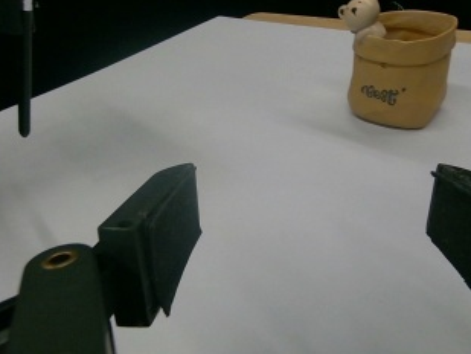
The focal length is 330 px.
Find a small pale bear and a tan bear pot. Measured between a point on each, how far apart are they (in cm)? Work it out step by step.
Small pale bear: at (357, 12), depth ≈ 24.5 cm
Tan bear pot: at (400, 64), depth ≈ 24.7 cm
Difference in the image plane ≈ 5.0 cm
Depth difference = 24.7 - 24.5 = 0.2 cm
Distance = sqrt(difference in the image plane^2 + depth difference^2) = sqrt(5.0^2 + 0.2^2) = 5.0 cm
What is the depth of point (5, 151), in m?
0.36
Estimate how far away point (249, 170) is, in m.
0.28
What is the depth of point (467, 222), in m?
0.08
